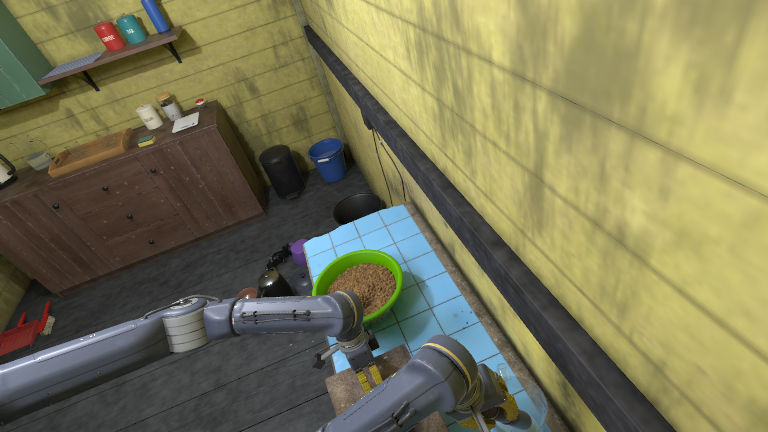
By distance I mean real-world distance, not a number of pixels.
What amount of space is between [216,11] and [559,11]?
273.8 cm

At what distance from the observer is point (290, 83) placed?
296.3 cm

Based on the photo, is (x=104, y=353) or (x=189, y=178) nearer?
(x=104, y=353)

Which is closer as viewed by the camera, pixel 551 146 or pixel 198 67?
pixel 551 146

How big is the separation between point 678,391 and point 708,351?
0.102m

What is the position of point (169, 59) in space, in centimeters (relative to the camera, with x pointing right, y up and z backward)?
(-143.8, 104.9, -263.1)

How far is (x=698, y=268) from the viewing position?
1.228ft

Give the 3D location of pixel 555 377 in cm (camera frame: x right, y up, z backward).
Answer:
(36.7, -34.6, -84.0)

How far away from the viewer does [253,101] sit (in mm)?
2952

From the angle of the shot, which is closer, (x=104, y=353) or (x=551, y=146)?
(x=551, y=146)

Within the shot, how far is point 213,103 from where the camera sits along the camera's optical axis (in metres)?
2.808

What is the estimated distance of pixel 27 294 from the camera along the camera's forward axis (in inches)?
118.19

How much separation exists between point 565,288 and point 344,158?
9.625ft

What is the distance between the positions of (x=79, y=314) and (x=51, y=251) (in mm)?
462

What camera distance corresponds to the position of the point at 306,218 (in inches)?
114.32

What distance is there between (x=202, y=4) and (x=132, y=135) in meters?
0.989

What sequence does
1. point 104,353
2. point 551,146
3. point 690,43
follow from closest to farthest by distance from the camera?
point 690,43
point 551,146
point 104,353

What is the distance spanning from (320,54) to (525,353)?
2063mm

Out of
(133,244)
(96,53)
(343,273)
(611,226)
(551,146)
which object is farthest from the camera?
(133,244)

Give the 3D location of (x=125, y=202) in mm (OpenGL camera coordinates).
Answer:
(-1714, 90, -2603)

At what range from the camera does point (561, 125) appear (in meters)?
0.489

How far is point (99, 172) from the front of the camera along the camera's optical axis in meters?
2.447

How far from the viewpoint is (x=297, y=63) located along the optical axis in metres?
2.899
